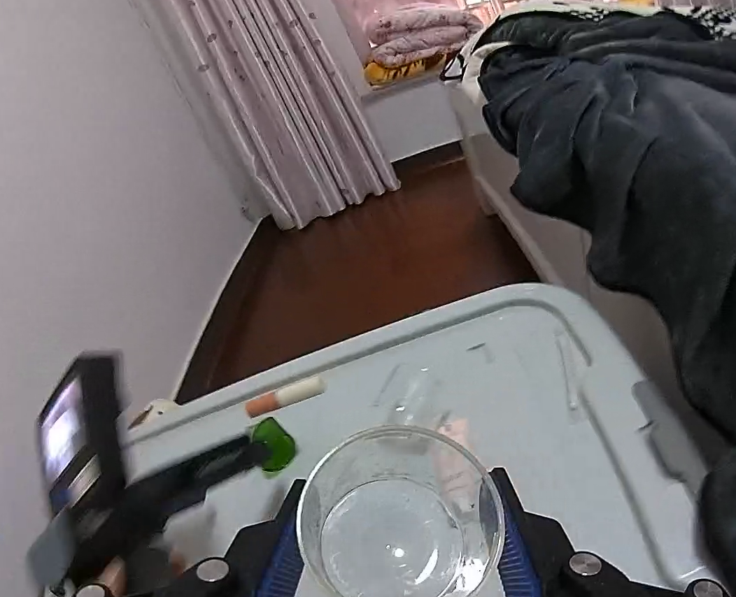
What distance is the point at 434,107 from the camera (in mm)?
1784

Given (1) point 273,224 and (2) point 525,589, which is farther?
(1) point 273,224

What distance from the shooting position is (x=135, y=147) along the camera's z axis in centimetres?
122.1

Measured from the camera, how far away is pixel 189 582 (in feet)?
0.20

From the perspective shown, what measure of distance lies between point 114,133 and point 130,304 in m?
0.58

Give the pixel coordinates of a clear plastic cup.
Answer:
(399, 526)

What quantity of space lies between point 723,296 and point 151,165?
1526 millimetres

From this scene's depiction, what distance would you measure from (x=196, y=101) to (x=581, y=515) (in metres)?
1.98

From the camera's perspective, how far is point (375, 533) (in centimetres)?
11.3

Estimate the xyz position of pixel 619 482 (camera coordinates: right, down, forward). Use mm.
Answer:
(152, 105, 209)

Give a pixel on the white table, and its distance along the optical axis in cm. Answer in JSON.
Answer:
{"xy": [536, 427], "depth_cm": 26.9}

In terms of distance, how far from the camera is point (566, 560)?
6.6 cm

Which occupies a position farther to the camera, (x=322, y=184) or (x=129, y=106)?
(x=322, y=184)

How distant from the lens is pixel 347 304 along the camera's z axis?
128.5cm

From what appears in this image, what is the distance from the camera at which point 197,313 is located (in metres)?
1.32

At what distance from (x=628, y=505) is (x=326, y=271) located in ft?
4.52

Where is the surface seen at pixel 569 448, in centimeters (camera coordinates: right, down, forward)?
(13.1, 9.4, 24.5)

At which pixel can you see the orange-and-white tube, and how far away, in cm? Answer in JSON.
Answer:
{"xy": [284, 397], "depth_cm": 39.1}

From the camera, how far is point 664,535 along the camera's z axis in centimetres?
16.3

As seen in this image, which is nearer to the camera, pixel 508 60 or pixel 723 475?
pixel 723 475
